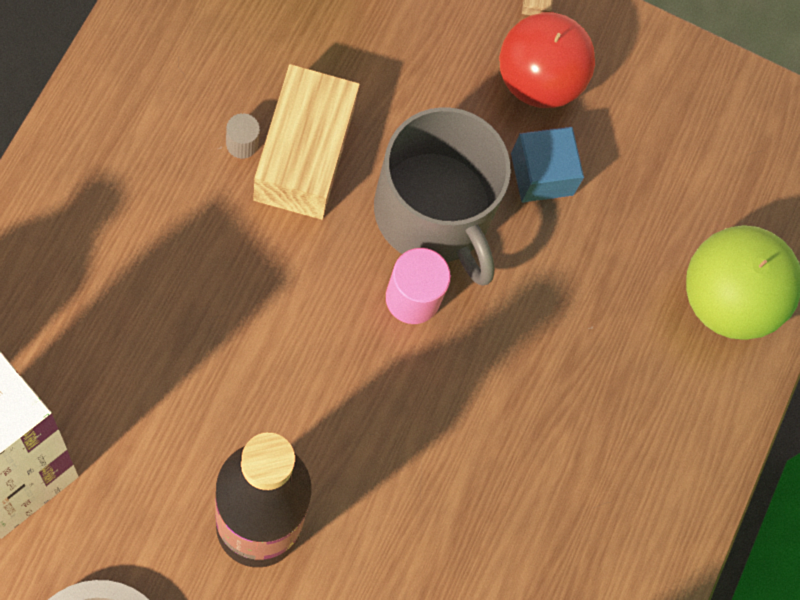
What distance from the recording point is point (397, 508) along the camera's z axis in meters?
1.158

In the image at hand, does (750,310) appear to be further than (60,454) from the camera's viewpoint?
Yes

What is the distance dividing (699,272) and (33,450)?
1.618ft

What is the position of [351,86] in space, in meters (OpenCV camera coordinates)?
(-0.036, -0.159, 1.202)

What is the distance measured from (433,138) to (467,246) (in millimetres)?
86

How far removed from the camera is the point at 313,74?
120.1cm

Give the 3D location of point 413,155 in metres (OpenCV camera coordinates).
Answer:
(0.010, -0.110, 1.234)

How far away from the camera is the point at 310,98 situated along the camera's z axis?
119.5 centimetres

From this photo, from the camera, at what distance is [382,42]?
4.157 ft

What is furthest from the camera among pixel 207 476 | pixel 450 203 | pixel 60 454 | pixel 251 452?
pixel 450 203

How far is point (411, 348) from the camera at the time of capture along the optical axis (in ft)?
3.920

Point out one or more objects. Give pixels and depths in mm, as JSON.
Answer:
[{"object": "block", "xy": [305, 142], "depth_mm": 1184}, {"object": "mug", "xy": [443, 186], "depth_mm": 1232}]

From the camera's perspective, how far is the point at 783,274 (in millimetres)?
1163

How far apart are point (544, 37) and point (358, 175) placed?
174 millimetres

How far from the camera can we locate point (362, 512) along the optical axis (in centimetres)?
115.5

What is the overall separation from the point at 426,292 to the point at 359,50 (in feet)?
0.743

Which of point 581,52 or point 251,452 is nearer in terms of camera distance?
point 251,452

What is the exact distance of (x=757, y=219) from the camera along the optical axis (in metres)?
1.256
